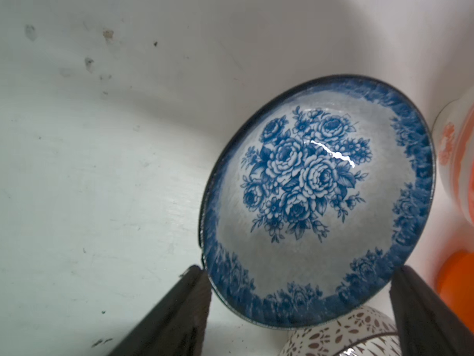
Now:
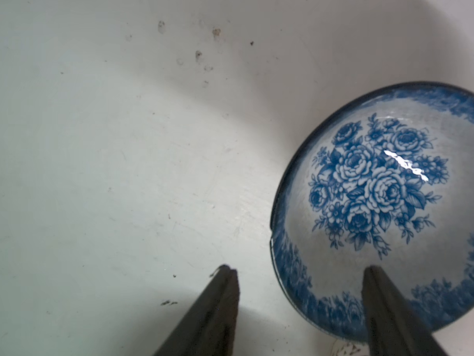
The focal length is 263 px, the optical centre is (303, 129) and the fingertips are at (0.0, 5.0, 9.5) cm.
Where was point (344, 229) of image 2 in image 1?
[283, 222]
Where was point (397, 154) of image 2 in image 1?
[324, 142]
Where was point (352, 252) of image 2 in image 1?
[293, 242]
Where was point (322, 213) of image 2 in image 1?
[260, 211]
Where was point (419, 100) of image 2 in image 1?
[336, 91]
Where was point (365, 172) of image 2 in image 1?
[298, 163]
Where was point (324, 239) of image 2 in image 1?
[264, 237]
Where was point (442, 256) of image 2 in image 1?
[373, 228]
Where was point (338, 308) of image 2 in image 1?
[284, 301]
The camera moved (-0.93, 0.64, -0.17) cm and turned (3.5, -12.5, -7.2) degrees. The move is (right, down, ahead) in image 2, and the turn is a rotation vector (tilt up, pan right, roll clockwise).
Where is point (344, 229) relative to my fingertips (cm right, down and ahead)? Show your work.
Match in image 1: (283, 222)
Lens distortion: small
With the camera's turn undone = (283, 222) rotated by (-3.5, 12.5, 7.2) degrees = (328, 241)
Disparity in x = 328 - 344 = -16 px
Pixels from centre = 328 - 303 = 25 px
Depth = (focal length * move right - pixels from centre * move ahead) / disparity = (263 * (-0.93) - 25 * (-0.17)) / (-16) = (-244.59 - (-4.25)) / (-16) = -240.34 / (-16) = 15.0 cm
Right of the camera: about 2.4 cm
Down from the camera: about 5.4 cm
From the fingertips = (right, down, depth) - fingertips = (2.4, 5.4, 15.0) - (0.0, 5.0, 9.5) = (2.4, 0.4, 5.5) cm
Between the fingers? no
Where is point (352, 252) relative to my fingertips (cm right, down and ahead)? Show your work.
Match in image 1: (293, 242)
Lens distortion: small, but non-square pixels can throw off triangulation
Estimated depth: about 15.8 cm
Right of the camera: about 3.0 cm
Down from the camera: about 6.9 cm
From the fingertips = (right, down, depth) - fingertips = (3.0, 6.9, 15.8) - (0.0, 5.0, 9.5) = (3.0, 1.9, 6.3) cm
Between the fingers? no
